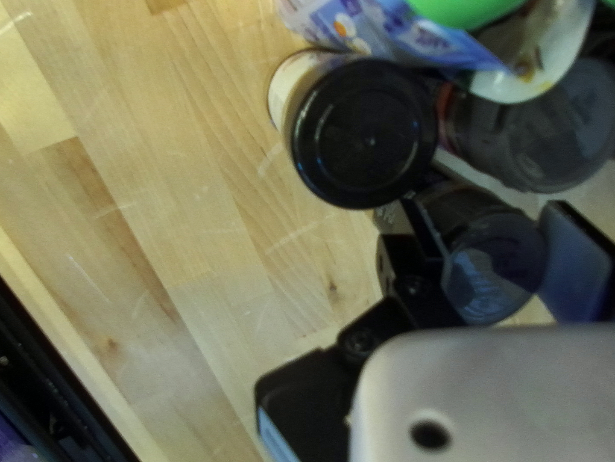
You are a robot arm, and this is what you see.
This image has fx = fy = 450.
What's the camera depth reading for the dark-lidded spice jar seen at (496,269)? 15 cm.
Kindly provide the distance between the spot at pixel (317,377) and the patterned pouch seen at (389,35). 9 cm.
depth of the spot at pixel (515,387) 8 cm.
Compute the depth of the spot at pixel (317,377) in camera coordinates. 11 cm.
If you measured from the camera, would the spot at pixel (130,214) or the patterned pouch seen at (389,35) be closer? The patterned pouch seen at (389,35).
